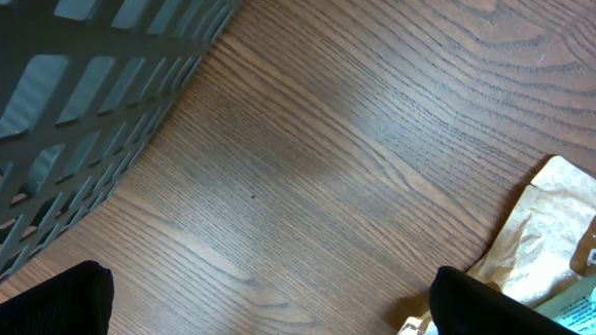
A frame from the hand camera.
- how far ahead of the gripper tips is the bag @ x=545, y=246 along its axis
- 5.1 in
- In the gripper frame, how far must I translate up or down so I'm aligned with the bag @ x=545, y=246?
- 3.8 in down
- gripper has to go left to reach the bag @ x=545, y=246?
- no
